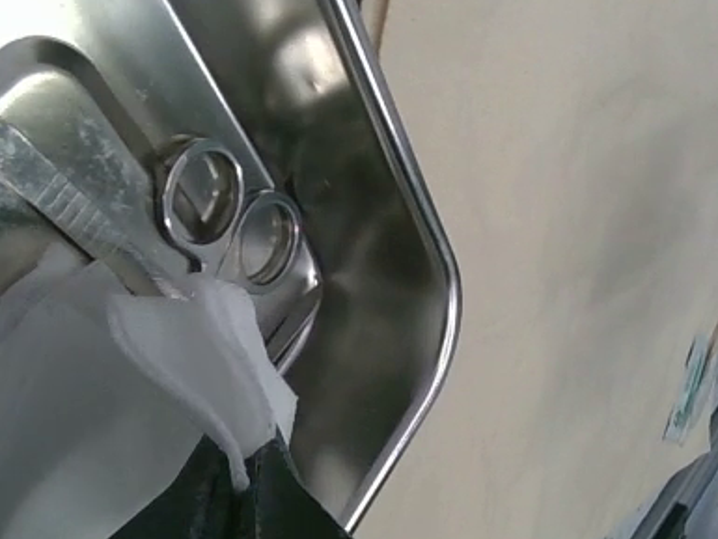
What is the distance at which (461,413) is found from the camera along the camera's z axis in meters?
0.309

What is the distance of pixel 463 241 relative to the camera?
279mm

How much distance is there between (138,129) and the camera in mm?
160

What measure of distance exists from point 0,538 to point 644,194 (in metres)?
0.400

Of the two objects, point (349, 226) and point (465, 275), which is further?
point (465, 275)

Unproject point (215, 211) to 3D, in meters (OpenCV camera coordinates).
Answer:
(-0.037, -0.015, 0.183)

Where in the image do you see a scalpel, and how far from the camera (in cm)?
(15, 163), 13.6 cm

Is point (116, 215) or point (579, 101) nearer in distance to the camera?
point (116, 215)

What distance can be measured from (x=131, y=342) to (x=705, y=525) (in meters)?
0.940

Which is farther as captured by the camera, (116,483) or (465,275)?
(465,275)

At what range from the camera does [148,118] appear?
0.161 meters

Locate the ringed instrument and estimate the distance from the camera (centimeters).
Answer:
(228, 213), 18.5 centimeters

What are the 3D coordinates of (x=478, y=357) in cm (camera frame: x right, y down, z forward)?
(4.9, 3.7, 31.1)

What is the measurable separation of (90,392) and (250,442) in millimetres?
36

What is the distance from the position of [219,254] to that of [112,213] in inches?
1.29

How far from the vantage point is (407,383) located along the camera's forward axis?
0.661 ft

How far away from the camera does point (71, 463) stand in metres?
0.132

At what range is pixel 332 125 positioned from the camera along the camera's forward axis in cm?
16.9

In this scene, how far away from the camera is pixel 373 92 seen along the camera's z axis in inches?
6.10
